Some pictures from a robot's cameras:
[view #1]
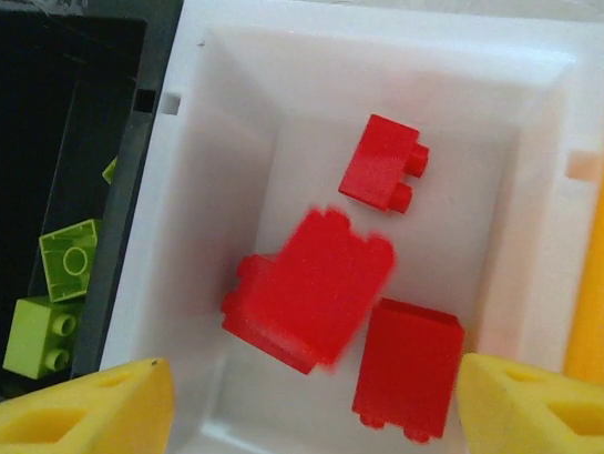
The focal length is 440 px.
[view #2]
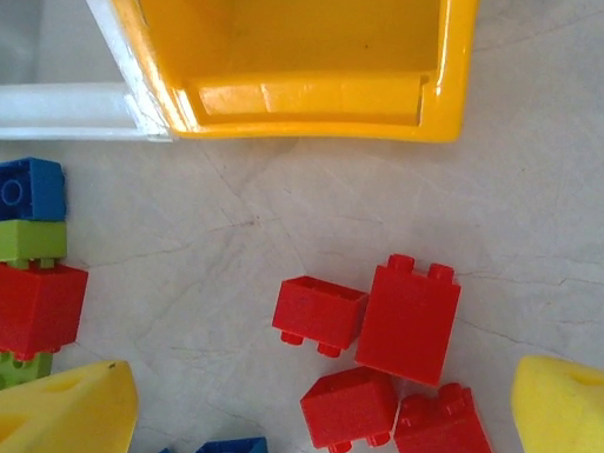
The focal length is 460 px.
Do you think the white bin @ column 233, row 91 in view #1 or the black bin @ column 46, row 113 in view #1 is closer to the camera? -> the white bin
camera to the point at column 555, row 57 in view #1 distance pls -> roughly 10 centimeters
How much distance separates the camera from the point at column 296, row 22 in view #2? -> roughly 22 centimeters
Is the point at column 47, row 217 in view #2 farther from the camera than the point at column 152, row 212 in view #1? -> yes
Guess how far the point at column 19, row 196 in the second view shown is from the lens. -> roughly 24 centimeters
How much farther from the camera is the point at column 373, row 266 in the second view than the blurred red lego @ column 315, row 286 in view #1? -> 5 centimeters
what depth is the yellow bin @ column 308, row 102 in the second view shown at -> roughly 18 centimeters
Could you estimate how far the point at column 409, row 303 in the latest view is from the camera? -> roughly 17 centimeters
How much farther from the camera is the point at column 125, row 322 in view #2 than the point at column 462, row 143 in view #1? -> 6 centimeters
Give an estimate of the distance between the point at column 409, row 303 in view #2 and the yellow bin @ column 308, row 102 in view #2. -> roughly 9 centimeters
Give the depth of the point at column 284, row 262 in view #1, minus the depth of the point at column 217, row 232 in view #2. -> -7 centimeters
